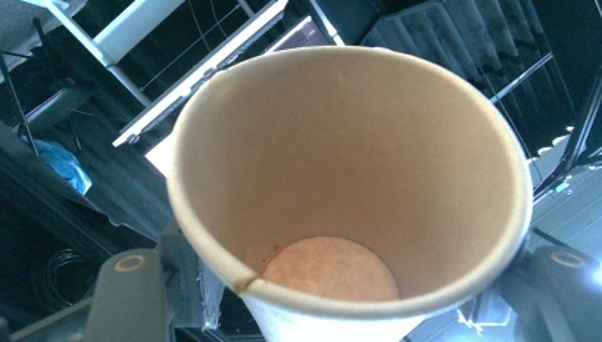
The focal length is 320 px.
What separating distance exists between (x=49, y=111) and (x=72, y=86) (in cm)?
16.5

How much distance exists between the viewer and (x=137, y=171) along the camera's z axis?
2118 millimetres

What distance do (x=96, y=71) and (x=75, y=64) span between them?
0.115 meters

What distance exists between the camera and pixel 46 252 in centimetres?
109.0

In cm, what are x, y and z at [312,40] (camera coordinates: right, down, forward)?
(6.6, -72.7, 178.7)

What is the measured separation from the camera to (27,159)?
112.1 centimetres

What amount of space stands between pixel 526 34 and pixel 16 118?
9.814ft

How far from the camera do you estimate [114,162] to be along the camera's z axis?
2079 millimetres

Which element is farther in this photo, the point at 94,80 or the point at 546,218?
the point at 546,218

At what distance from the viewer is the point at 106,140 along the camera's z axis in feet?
6.651

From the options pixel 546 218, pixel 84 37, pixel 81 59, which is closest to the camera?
pixel 84 37

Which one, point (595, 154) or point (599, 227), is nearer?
point (595, 154)

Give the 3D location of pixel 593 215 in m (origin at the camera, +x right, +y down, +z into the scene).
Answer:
(2.394, 0.368, 2.617)

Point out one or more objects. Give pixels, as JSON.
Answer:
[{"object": "paper cup", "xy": [348, 195]}]

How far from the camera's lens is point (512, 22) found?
2.153 m

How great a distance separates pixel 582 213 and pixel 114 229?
130.06 inches

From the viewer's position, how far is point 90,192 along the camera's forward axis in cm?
211.9

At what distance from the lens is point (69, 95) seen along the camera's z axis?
149.8 centimetres
